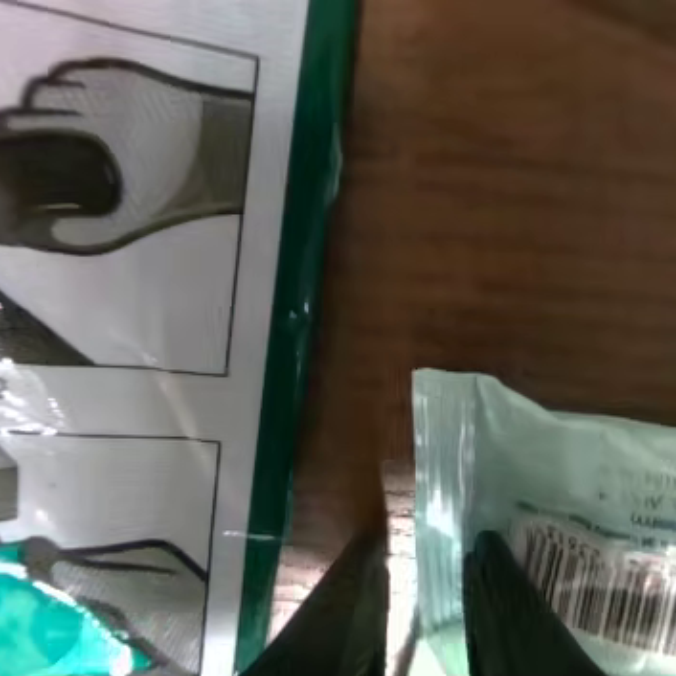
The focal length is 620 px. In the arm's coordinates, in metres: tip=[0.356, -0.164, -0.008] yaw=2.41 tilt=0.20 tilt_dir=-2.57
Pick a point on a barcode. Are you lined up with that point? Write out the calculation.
Barcode: at (627, 596)
Spot straight below the gripper: (413, 565)
Error right in the image ≈ 0.030 m
Error up in the image ≈ 0.000 m
Image right, in the arm's axes = (cos(yaw), sin(yaw)) = (cos(2.41), sin(2.41)) = (-0.744, 0.668)
Image up, in the arm's axes = (-sin(yaw), cos(yaw)) = (-0.668, -0.744)
Move = error right · image right + error up · image up = 0.030 · (-0.744, 0.668) + 0.000 · (-0.668, -0.744) = (-0.022, 0.020) m
Target = tip + move = (0.356, -0.164) + (-0.022, 0.020) = (0.334, -0.144) m
Distance to move = √((-0.022)² + 0.020²) = 0.030 m
Lined up (within 0.02 m)? 0.030 ≥ 0.02, so no
